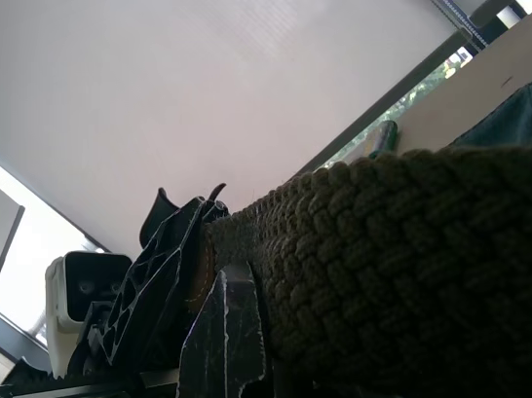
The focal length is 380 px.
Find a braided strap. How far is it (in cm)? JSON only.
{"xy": [400, 267], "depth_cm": 5.9}
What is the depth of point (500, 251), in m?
0.054
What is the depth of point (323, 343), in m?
0.063
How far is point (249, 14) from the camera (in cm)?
86.2
